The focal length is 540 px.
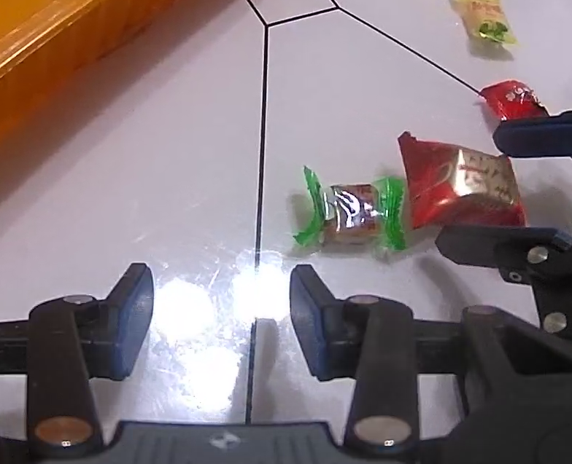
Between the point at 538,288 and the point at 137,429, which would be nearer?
the point at 137,429

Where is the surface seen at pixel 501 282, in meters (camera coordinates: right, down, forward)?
(0.094, 0.025, 0.225)

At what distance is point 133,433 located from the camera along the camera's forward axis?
6.3cm

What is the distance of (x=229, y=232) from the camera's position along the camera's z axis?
0.207 metres

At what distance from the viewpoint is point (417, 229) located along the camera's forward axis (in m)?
0.225

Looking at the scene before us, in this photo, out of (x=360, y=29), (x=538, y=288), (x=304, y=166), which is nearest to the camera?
(x=538, y=288)

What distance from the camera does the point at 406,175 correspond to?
0.703 feet

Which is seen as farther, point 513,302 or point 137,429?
point 513,302

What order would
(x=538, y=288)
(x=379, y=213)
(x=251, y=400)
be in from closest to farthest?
1. (x=538, y=288)
2. (x=251, y=400)
3. (x=379, y=213)

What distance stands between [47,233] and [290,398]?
0.107 m

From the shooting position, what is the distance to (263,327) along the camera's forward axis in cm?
19.6

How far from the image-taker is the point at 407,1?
0.284m

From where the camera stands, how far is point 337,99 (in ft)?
0.799

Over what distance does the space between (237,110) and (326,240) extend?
0.070 m

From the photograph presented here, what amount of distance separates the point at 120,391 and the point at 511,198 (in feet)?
0.531

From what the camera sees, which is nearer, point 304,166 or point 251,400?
point 251,400

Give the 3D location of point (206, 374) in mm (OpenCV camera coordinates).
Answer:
(-27, 50, 184)

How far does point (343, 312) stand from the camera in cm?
11.2

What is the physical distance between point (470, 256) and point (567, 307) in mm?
50

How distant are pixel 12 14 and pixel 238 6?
11.2 centimetres

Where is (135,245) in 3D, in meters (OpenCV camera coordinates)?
(-0.055, 0.006, 0.196)

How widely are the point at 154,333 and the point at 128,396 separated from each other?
2.5 centimetres

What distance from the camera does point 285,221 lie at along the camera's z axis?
21.4cm
